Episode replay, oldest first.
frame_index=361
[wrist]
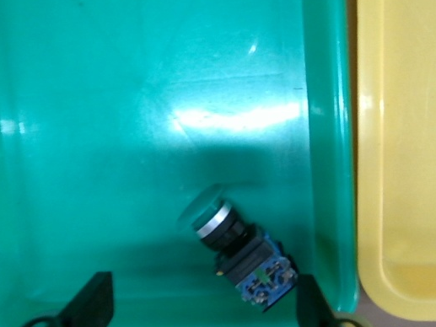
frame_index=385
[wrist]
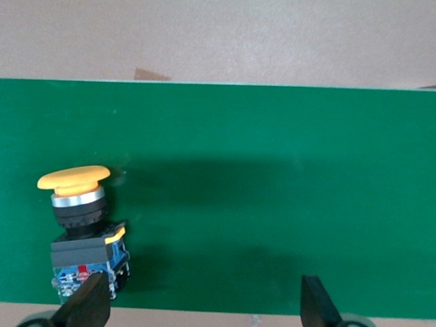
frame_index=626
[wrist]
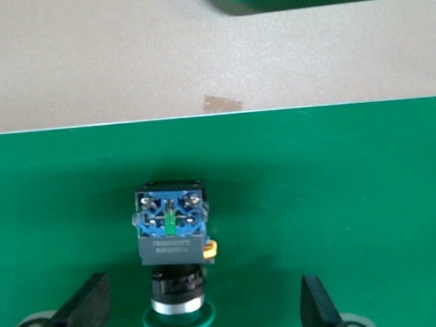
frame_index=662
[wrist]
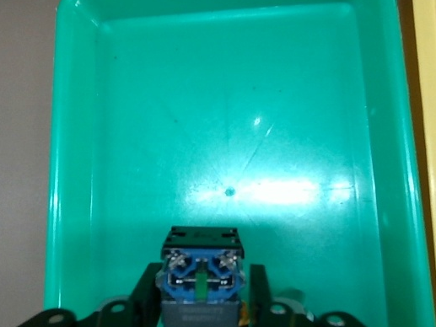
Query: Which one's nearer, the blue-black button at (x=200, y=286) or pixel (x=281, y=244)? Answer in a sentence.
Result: Comparing how far the blue-black button at (x=200, y=286) and pixel (x=281, y=244) are from the camera, the nearer is the blue-black button at (x=200, y=286).
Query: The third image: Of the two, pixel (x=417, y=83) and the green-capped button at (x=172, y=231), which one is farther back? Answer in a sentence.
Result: Of pixel (x=417, y=83) and the green-capped button at (x=172, y=231), the one with the larger depth is pixel (x=417, y=83).
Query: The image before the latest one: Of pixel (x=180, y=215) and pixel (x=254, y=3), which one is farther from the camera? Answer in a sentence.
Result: When pixel (x=254, y=3) and pixel (x=180, y=215) are compared by camera distance, the farther is pixel (x=254, y=3).
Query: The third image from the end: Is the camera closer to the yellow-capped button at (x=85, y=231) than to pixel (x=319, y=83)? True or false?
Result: true
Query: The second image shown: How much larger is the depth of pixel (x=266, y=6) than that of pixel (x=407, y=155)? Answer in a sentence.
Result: The difference in camera distance, pixel (x=266, y=6) minus pixel (x=407, y=155), is 57 mm.
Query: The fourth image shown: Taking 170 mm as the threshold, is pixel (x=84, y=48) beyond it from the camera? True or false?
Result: true
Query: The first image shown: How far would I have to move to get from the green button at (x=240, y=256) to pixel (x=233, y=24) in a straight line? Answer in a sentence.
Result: The estimated distance from pixel (x=233, y=24) to the green button at (x=240, y=256) is 148 mm.
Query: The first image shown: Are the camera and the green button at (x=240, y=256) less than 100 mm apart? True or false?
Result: false
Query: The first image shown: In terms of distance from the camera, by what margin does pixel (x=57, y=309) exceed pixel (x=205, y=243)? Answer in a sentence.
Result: Measured from the camera, pixel (x=57, y=309) sits behind pixel (x=205, y=243) by 32 mm.
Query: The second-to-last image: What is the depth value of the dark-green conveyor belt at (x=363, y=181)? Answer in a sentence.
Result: The picture puts the dark-green conveyor belt at (x=363, y=181) at a depth of 183 mm.
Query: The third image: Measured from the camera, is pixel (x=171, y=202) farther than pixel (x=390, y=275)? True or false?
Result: false
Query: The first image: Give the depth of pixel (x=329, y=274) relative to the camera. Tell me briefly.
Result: The camera is separated from pixel (x=329, y=274) by 210 mm.
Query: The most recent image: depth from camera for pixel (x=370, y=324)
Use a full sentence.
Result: The distance from the camera to pixel (x=370, y=324) comes out to 218 mm.
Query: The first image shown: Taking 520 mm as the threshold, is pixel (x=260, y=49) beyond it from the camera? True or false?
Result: false
